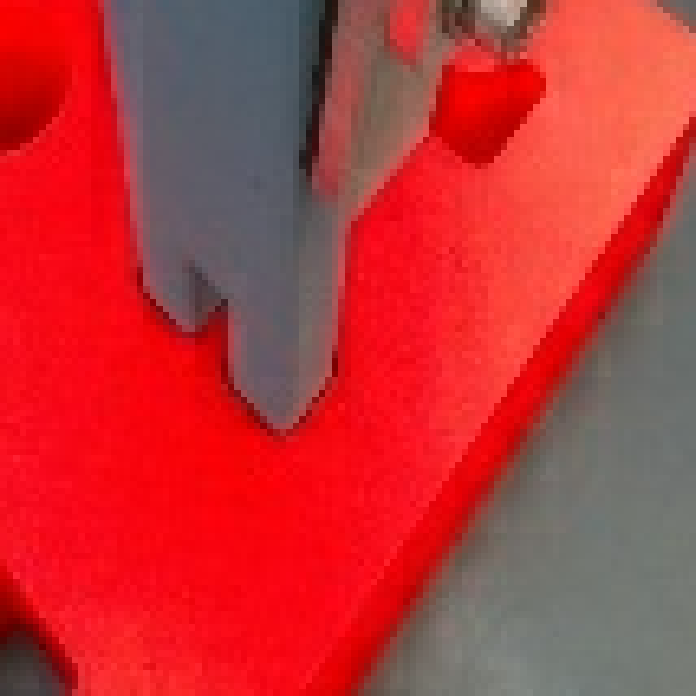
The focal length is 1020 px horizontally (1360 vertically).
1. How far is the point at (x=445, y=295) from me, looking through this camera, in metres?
Its depth is about 0.210 metres.
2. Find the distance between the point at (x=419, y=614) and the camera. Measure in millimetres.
236 millimetres from the camera.
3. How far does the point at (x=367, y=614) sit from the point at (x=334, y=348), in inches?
I get 1.5 inches.
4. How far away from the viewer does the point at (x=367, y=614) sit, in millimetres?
Its depth is about 193 millimetres.
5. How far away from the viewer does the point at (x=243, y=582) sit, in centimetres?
Looks like 18.6 centimetres.
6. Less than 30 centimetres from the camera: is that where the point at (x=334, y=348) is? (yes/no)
yes
